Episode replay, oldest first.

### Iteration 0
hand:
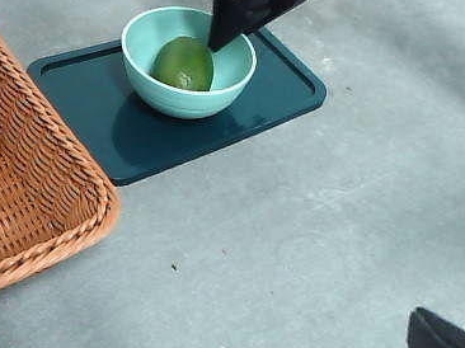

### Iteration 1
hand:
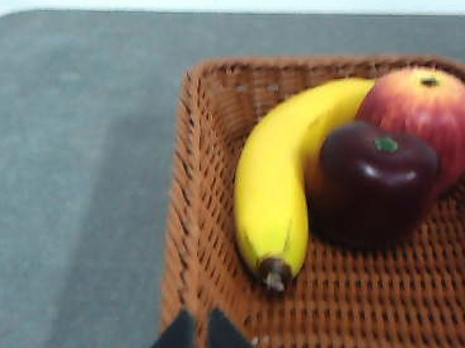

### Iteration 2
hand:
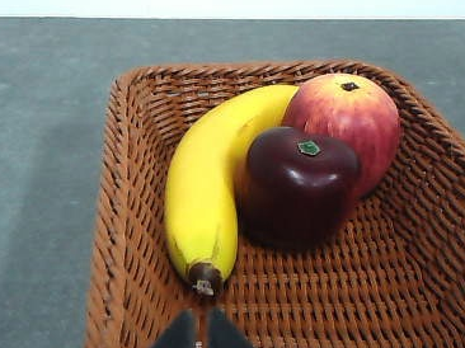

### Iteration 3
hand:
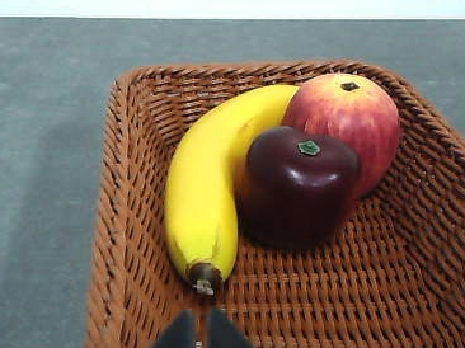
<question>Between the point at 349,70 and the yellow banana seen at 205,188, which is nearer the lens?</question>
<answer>yellow banana seen at 205,188</answer>
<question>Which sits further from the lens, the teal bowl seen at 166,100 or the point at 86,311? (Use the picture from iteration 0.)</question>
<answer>teal bowl seen at 166,100</answer>
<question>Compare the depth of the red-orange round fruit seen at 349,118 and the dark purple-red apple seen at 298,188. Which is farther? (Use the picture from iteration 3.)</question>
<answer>red-orange round fruit</answer>
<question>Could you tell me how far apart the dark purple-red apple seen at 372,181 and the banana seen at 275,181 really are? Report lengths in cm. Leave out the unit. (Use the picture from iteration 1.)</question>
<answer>4.7</answer>
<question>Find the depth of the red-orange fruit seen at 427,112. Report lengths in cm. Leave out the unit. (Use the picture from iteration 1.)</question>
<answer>31.0</answer>
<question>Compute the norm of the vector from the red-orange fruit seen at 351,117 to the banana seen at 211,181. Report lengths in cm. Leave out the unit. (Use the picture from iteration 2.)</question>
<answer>8.6</answer>
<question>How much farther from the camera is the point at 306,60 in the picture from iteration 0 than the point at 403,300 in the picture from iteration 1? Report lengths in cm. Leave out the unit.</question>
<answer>35.3</answer>
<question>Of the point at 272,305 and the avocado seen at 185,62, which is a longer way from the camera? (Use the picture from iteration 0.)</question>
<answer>avocado seen at 185,62</answer>
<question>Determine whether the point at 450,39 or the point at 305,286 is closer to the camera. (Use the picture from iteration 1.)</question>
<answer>point at 305,286</answer>
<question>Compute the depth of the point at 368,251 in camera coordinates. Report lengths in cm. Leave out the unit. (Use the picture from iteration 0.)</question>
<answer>47.6</answer>
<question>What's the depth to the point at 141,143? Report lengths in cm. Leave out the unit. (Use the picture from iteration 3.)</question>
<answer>33.1</answer>
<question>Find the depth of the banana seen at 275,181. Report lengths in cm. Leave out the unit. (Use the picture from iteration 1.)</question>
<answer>28.7</answer>
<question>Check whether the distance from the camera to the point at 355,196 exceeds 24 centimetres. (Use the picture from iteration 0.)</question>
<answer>Yes</answer>
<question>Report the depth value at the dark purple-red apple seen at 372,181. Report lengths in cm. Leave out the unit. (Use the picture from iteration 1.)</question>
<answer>27.0</answer>
